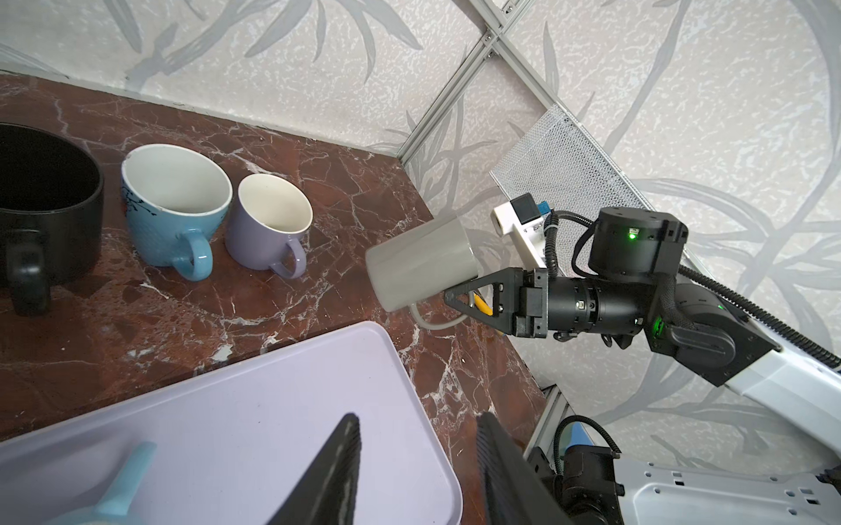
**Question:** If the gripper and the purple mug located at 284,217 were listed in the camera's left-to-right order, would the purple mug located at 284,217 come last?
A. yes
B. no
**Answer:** B. no

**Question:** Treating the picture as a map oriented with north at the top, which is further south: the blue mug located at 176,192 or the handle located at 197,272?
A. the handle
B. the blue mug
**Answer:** A. the handle

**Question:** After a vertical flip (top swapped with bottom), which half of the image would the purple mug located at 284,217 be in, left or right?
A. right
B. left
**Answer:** B. left

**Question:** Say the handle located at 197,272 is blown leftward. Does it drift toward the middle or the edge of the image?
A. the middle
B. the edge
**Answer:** B. the edge

